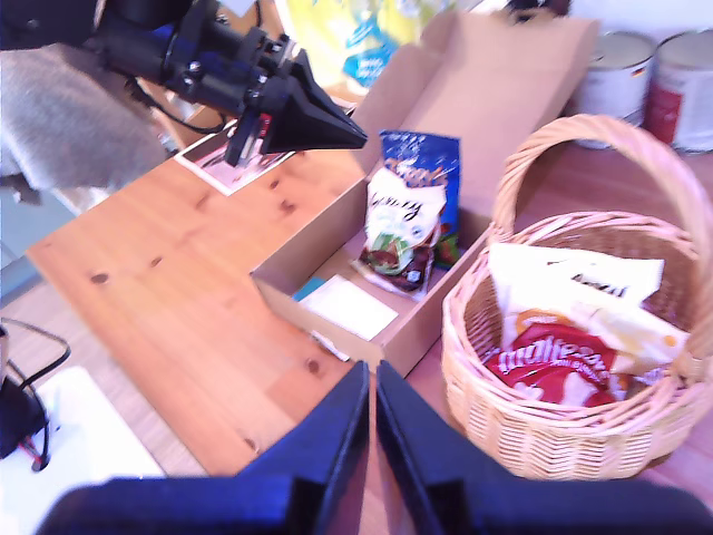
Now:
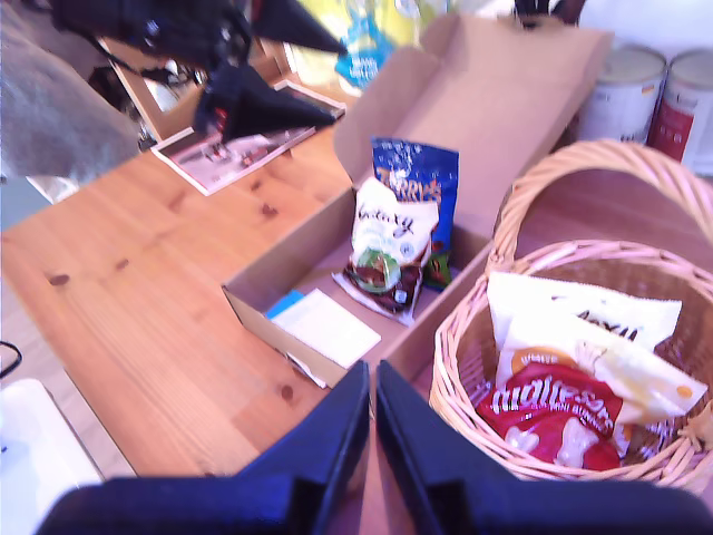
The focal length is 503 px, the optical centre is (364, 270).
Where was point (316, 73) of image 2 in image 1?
[326, 75]
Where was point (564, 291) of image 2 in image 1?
[557, 257]
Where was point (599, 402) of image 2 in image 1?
[596, 356]
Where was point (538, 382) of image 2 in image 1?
[541, 342]
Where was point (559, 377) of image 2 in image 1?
[559, 335]
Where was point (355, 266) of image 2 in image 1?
[370, 251]
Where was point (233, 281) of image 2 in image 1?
[259, 270]
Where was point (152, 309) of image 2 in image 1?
[186, 300]
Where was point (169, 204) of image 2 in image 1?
[195, 205]
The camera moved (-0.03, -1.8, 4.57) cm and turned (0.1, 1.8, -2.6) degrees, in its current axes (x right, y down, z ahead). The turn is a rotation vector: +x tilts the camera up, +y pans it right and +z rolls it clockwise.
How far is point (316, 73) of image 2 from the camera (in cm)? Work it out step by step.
Match in image 1: (326, 75)
Lens distortion: small
Corrected for the turn = (326, 75) rotated by (-0.1, -1.8, 2.6) degrees = (319, 74)
Shift in x = 319 − 316 = 3 px, too small to triangulate
Depth by eye ≈ 96.0 cm
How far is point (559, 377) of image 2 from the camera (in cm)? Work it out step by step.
Match in image 1: (559, 335)
Lens distortion: small
Corrected for the turn = (559, 335) rotated by (-0.1, -1.8, 2.6) degrees = (538, 343)
Shift in y = 343 − 377 = -34 px
Pixels from centre = 343 − 270 = 73 px
Depth = (focal length × move down − pixels from centre × move ahead) / shift = (503 × (-1.8) − 73 × 4.57) / (-34) = (-905.4 − 333.61) / (-34) = -1239.01 / (-34) = 36.4 cm
